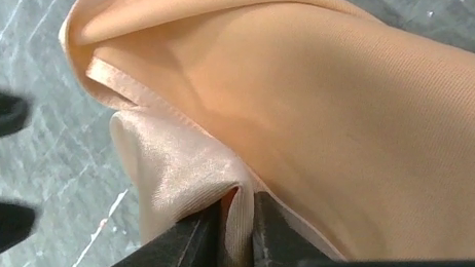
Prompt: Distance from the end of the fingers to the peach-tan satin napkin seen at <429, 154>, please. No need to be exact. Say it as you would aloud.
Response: Six centimetres.

